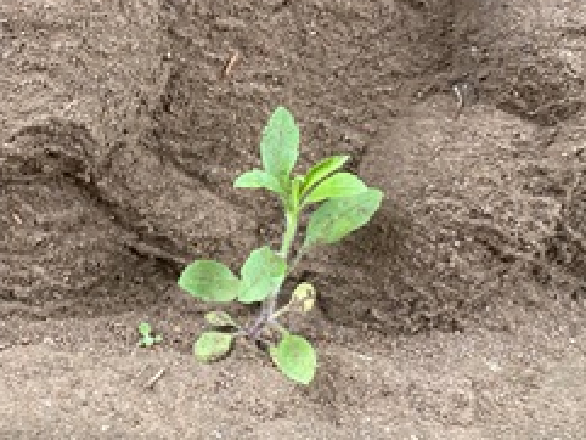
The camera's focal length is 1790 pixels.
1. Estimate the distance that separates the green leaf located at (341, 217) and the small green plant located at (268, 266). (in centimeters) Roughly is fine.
3 centimeters
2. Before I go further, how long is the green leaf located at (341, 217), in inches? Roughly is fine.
1 inch
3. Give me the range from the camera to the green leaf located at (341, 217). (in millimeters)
568 millimeters
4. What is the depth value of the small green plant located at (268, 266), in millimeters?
560 millimeters
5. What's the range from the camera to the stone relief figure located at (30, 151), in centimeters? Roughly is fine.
59 centimeters
